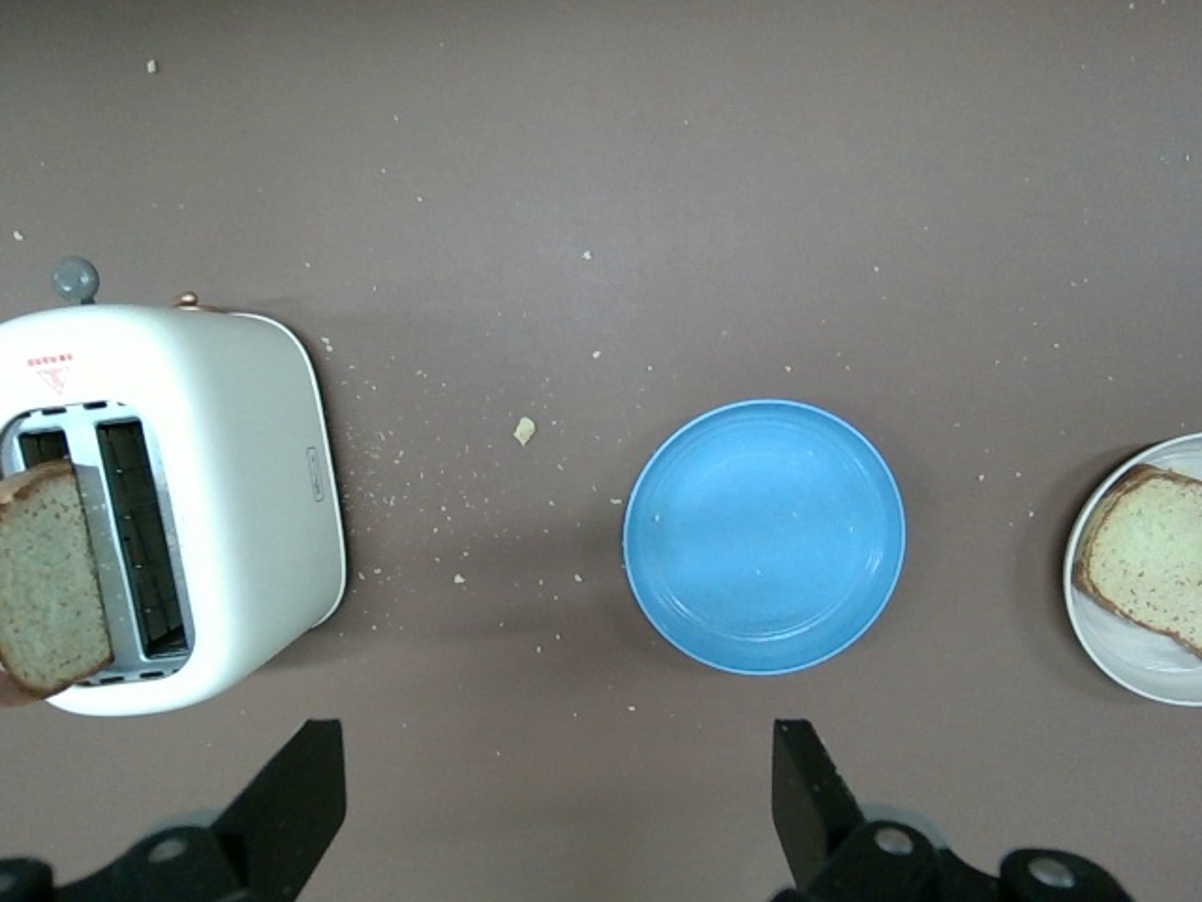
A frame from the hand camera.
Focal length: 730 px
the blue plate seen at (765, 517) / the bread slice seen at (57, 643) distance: 42.7 cm
